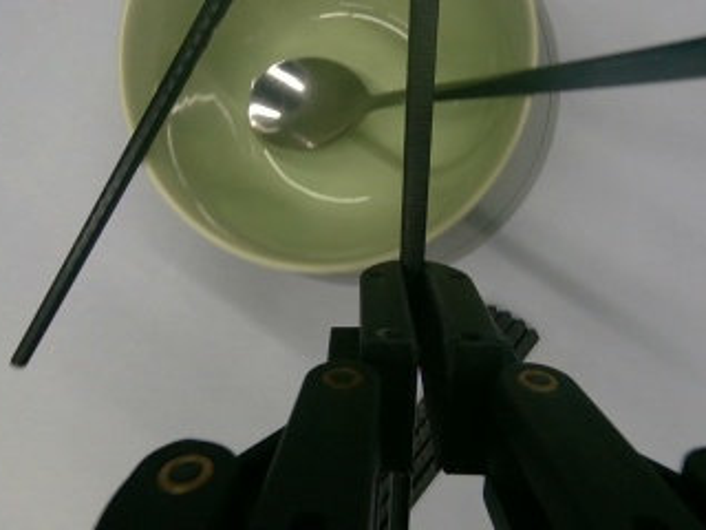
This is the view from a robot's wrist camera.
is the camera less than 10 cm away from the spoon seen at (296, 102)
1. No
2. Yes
1

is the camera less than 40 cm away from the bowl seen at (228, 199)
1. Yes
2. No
1

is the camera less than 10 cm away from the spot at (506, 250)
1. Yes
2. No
2

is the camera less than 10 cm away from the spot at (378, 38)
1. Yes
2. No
2

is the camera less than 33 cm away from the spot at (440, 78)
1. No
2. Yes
2

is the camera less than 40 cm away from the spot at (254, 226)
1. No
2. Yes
2

